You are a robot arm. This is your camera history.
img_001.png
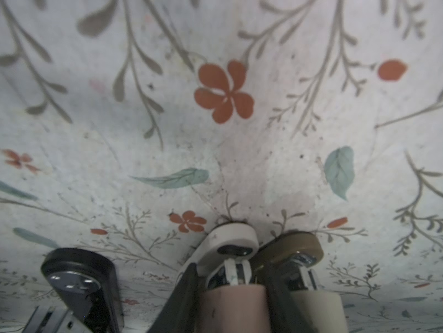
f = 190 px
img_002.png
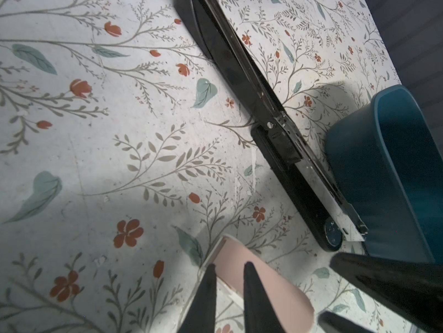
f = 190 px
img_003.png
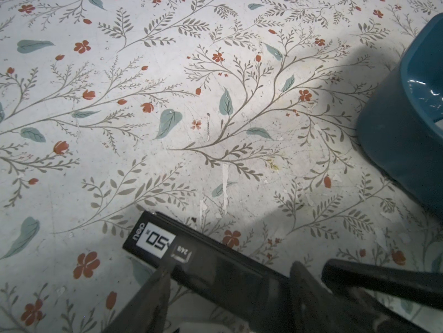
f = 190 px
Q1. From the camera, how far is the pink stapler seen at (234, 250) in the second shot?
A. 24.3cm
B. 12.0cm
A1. B.

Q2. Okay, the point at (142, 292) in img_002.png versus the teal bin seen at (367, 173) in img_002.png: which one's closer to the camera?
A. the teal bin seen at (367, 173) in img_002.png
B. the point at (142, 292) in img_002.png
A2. B.

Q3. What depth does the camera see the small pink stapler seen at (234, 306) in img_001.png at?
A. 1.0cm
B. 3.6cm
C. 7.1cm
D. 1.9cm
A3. C.

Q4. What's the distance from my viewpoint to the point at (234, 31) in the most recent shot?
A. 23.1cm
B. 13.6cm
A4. A.

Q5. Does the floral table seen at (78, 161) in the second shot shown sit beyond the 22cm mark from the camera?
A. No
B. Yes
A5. A.

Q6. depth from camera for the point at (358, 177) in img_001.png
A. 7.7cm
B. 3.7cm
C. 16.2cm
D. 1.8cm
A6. A.

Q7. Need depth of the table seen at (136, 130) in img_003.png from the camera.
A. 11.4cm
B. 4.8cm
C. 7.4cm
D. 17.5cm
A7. D.

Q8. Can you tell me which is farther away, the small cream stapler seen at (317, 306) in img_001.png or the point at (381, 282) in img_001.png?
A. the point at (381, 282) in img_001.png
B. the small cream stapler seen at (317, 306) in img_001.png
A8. A.

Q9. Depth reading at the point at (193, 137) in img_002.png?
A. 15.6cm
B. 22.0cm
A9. A.

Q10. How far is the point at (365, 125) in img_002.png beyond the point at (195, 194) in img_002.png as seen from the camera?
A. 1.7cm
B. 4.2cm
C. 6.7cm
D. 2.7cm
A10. B.

